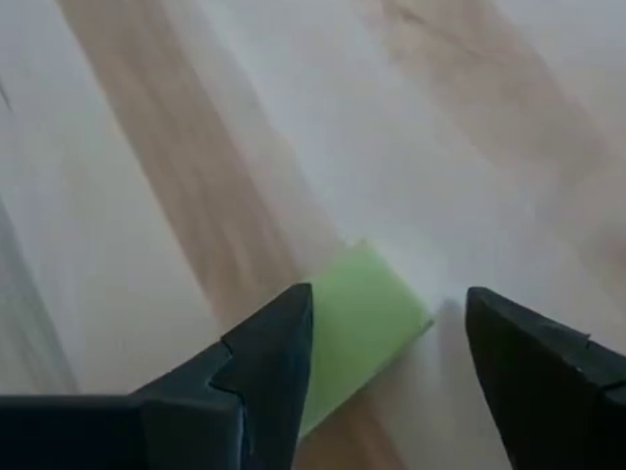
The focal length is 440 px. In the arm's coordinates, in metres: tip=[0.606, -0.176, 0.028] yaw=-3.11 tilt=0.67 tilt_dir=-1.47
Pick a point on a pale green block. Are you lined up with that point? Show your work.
Pale green block: pixel (361, 326)
Going straight down, the gripper lands at: (392, 302)
Offset right in the picture ~ -0.008 m
Offset up in the picture ~ -0.006 m
Picture right, in the arm's axes = (cos(yaw), sin(yaw)) = (cos(-3.11), sin(-3.11)) = (-1.000, -0.032)
Picture up, in the arm's axes = (-sin(yaw), cos(yaw)) = (0.032, -1.000)
Move = offset right * picture right + offset up * picture up = -0.008 * (-1.000, -0.032) + (-0.006) * (0.032, -1.000) = (0.008, 0.006) m
Goal = tip + move = (0.606, -0.176) + (0.008, 0.006) = (0.614, -0.170) m
Distance to move = sqrt(0.008**2 + 0.006**2) = 0.010 m
Lined up (within 0.02 m)? 0.010 < 0.02, so yes
